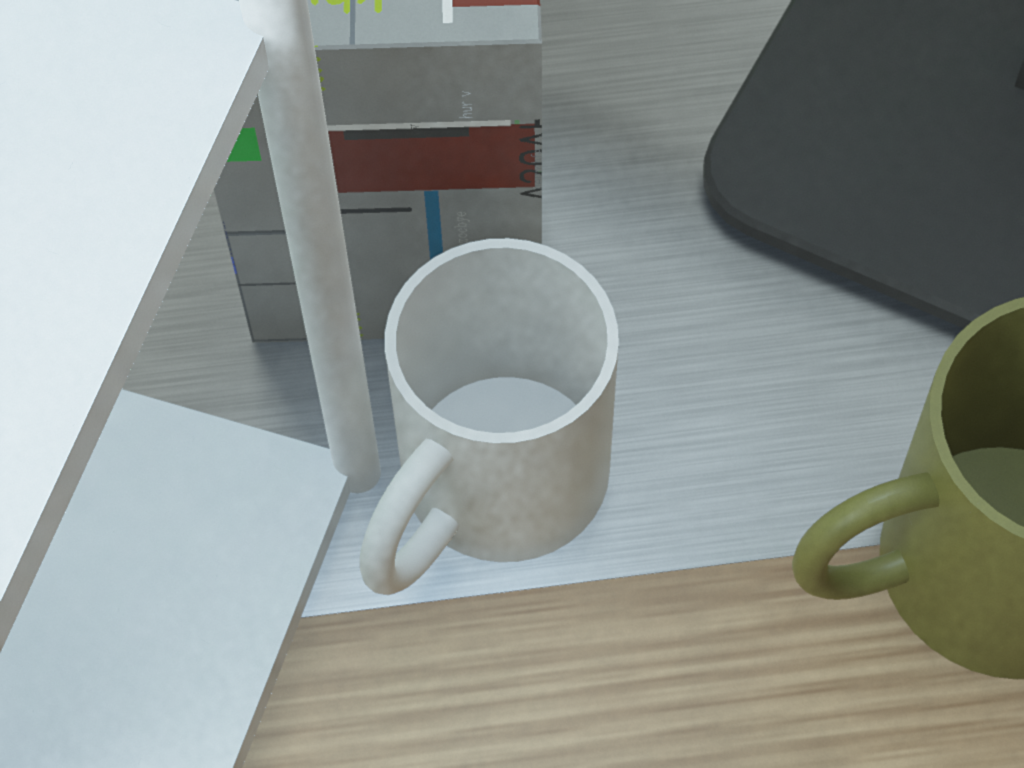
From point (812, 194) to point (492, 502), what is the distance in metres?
0.17

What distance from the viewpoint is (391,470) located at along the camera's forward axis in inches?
25.86

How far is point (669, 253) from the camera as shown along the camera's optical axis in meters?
0.69

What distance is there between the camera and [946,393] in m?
0.59

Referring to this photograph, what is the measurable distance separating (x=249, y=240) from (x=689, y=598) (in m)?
0.17

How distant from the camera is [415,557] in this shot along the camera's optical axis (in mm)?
614

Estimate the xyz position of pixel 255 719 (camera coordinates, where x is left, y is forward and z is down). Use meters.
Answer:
(0.075, 0.612, 0.098)

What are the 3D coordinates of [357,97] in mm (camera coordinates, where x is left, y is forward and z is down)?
(41, 561, -77)

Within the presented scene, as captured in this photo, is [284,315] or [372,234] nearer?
[372,234]

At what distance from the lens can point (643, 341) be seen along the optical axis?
67.7 cm

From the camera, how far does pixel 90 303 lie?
41.8cm

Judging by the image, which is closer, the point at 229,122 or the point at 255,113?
the point at 229,122

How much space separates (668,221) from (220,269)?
149mm

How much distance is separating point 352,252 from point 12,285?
0.22 meters

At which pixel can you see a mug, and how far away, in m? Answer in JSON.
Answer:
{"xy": [948, 528], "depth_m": 0.567}

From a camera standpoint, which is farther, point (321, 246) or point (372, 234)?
point (372, 234)

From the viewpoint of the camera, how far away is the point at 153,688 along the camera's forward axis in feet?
2.01

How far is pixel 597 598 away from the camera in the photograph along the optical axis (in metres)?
0.64
